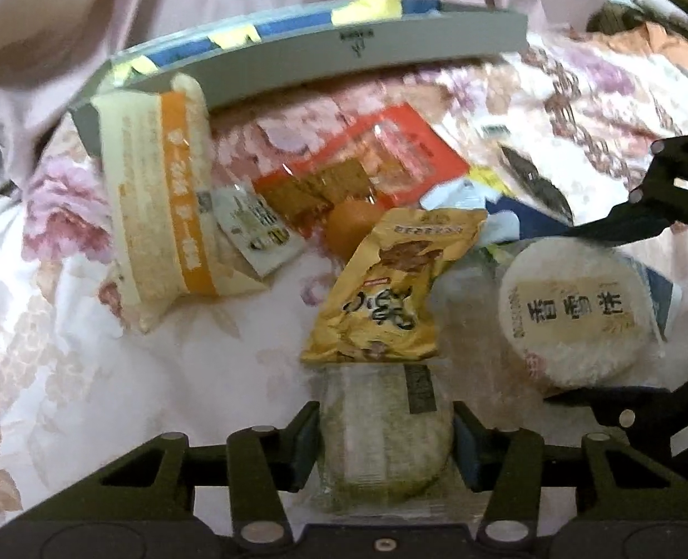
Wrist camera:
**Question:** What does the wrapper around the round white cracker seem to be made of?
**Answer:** It seems to be made of clear plastic film.

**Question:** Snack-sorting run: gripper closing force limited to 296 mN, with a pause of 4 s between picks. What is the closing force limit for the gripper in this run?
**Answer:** 296 mN

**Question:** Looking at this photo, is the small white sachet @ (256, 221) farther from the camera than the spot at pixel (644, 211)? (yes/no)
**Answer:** yes

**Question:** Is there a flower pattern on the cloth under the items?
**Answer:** Yes, the cloth has a flower pattern.

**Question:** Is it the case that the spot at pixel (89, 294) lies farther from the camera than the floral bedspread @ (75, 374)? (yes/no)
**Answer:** yes

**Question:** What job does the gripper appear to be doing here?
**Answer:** It appears to be picking up a wrapped, round, pale green snack from a group of packaged items.

